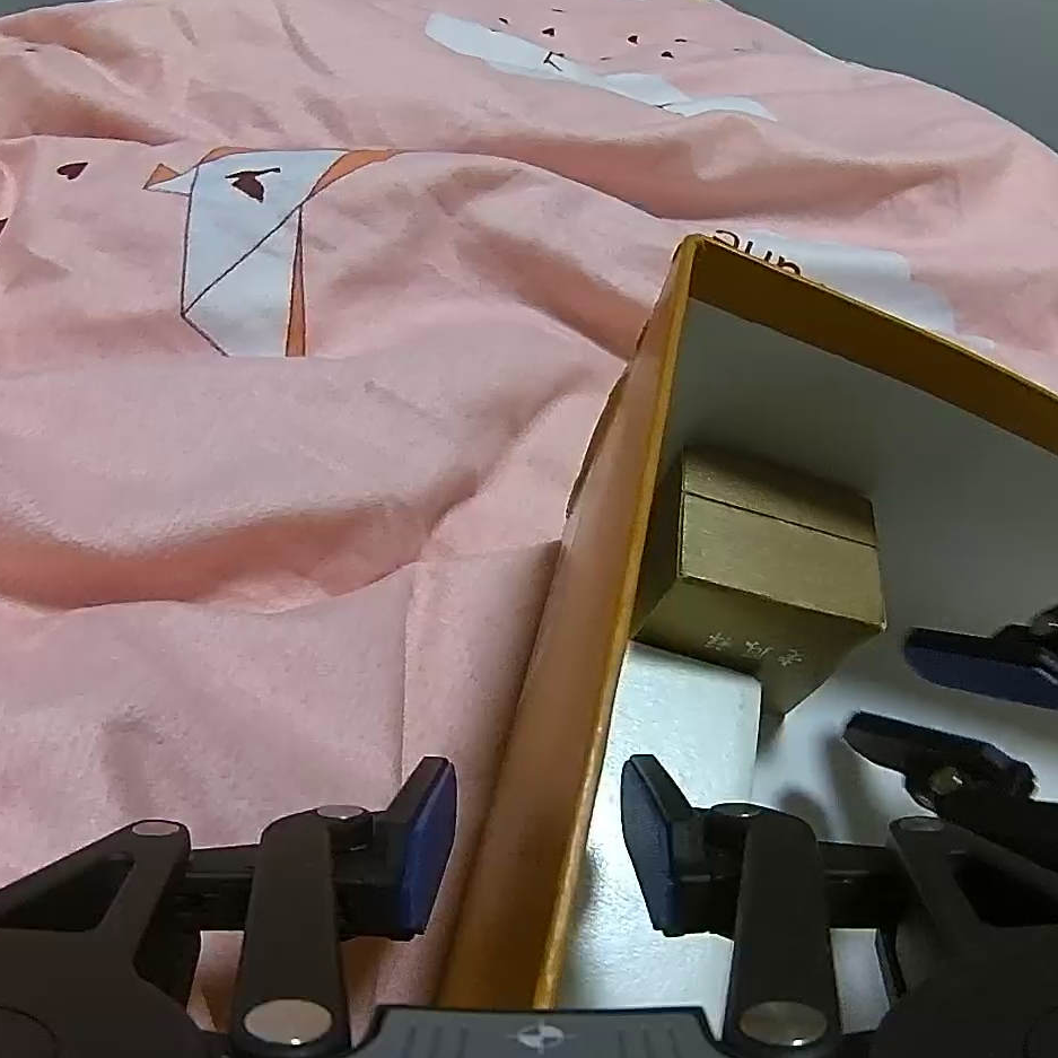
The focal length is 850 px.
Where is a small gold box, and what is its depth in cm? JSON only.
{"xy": [758, 558], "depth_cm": 21.2}
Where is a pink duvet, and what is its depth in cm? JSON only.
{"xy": [117, 394], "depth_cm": 21.7}
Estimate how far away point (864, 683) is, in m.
0.266
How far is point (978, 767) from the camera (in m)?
0.169
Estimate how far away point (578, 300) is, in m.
0.309
